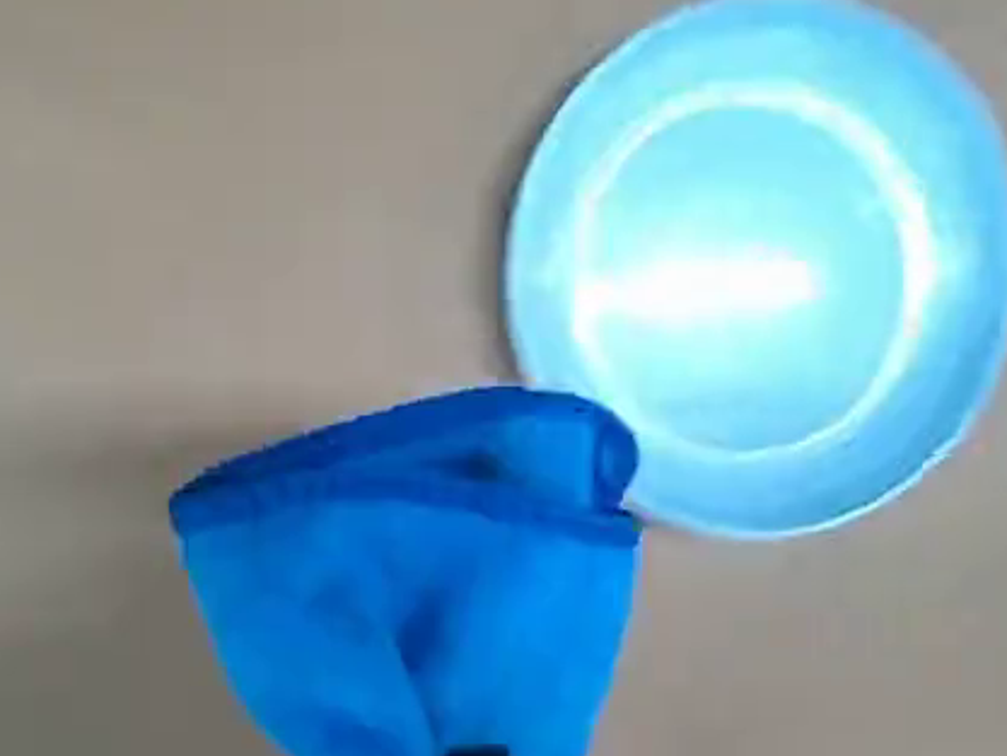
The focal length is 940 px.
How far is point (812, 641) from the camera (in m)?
0.390
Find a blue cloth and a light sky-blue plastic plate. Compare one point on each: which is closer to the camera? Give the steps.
Blue cloth: pixel (414, 571), depth ~ 13.9 cm
Light sky-blue plastic plate: pixel (766, 228), depth ~ 36.0 cm
Depths: 13.9 < 36.0
Closer: blue cloth
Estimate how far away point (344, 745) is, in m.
0.131
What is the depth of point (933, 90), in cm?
34.6
